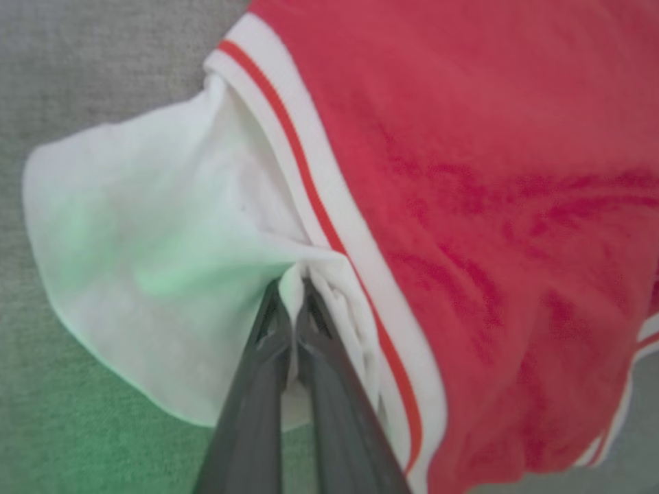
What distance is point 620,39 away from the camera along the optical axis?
0.533 ft

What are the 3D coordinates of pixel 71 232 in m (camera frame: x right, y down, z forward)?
(-0.065, -0.004, 0.077)

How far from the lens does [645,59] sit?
0.165 meters

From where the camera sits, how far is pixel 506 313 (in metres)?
0.123

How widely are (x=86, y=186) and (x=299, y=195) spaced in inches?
2.25

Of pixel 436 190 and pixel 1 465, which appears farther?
pixel 436 190

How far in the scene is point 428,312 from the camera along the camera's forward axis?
11.4 cm

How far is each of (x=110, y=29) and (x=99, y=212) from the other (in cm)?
5.0

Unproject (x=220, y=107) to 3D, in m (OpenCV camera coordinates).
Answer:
(-0.031, -0.040, 0.091)

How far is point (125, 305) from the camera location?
0.274 feet

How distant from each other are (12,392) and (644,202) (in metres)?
0.230

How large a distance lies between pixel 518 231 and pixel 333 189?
0.244 ft

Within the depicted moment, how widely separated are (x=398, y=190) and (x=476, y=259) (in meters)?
0.038

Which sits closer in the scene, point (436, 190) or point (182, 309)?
point (182, 309)

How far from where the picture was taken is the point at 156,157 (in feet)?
0.276

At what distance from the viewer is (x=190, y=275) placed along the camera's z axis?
8.7 cm

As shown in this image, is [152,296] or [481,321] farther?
[481,321]

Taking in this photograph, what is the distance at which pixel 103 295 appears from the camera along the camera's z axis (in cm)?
8.2

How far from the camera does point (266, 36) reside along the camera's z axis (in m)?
0.096

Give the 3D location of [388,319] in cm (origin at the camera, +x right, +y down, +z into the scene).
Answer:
(1.8, 2.2, 10.6)

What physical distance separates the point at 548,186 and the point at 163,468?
159 millimetres
